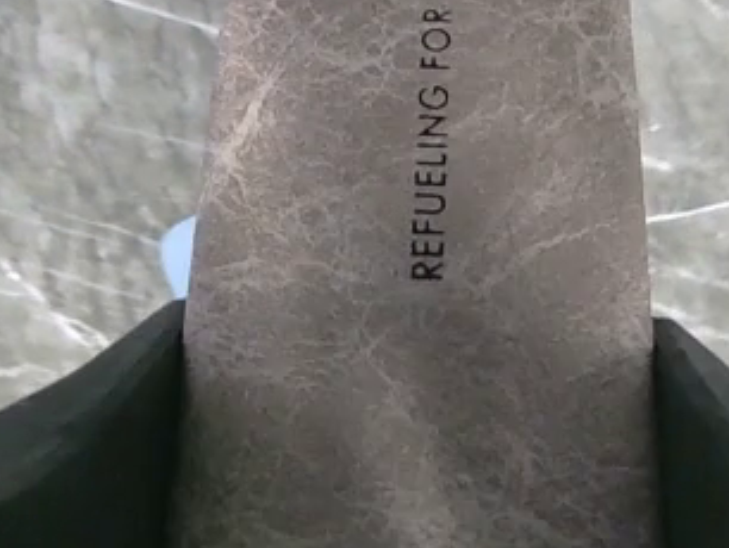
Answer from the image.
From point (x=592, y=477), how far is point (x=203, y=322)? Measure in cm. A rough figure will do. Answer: 5 centimeters
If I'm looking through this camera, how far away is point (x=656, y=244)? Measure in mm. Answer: 319 millimeters
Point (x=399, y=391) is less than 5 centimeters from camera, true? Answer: no
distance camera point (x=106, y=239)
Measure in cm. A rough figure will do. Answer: 32 centimeters
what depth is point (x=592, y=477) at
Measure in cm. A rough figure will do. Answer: 12 centimeters
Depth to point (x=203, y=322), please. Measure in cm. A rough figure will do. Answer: 13 centimeters
